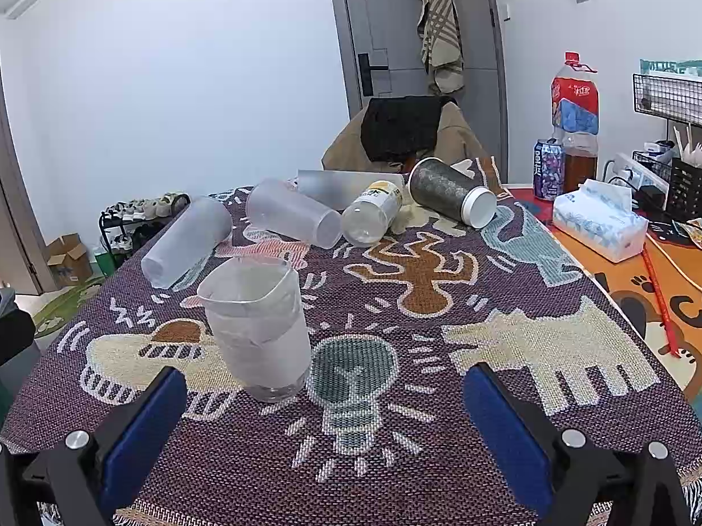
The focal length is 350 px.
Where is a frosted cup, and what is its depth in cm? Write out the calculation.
Pixel: (277, 207)
Edge pixels: (288, 236), (301, 194)
Size in pixels = √((301 − 288)² + (236 − 194)²) = 44 px
Real size ≈ 6.6 cm
Distance = focal length × real size / size in pixels = 350 × 6.6 / 44 = 52.5 cm
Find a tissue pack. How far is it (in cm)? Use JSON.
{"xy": [597, 215], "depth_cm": 37.2}
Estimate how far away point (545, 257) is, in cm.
38.1
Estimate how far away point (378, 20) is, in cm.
148.8
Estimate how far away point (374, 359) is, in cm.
29.3
